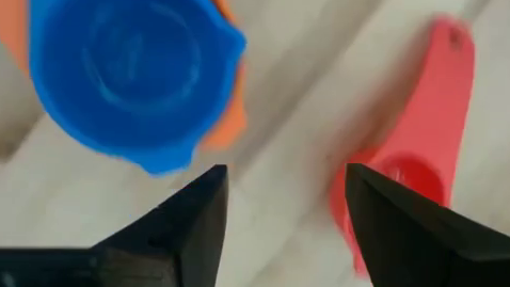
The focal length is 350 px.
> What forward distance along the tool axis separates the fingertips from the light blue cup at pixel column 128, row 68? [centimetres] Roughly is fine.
4 centimetres
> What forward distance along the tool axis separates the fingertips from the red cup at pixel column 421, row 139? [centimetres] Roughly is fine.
6 centimetres
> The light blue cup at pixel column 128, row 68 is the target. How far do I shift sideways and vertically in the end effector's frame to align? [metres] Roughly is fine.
left by 0.06 metres and up by 0.03 metres
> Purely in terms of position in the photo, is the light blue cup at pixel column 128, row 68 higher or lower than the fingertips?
higher
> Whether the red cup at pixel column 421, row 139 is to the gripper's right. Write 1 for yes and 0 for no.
1
